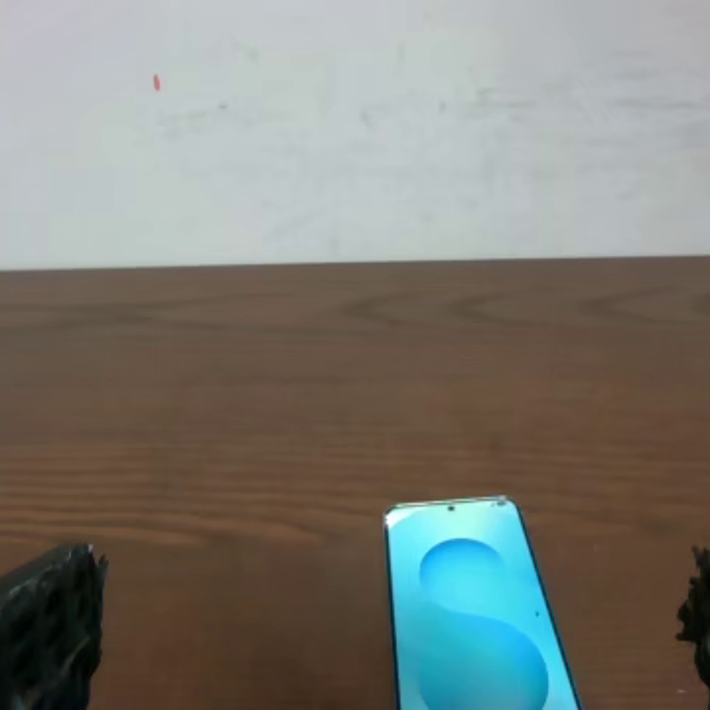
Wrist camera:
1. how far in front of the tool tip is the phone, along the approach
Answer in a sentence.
Depth-wise, along the approach, the phone lies in front of the fingers by 109 millimetres.
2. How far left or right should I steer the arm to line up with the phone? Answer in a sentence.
The side-to-side move that centers the gripper on the phone is 35 millimetres to the right.
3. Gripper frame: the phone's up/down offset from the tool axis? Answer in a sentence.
In the wrist view, the vertical jog that puts the tool tip in line with the phone is 148 millimetres down.
